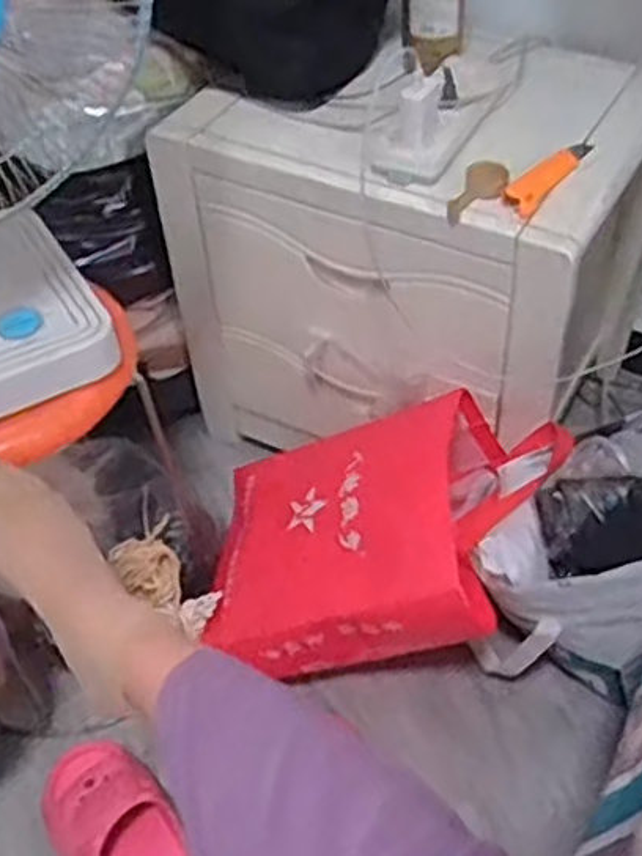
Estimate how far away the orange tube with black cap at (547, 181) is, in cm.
106.3
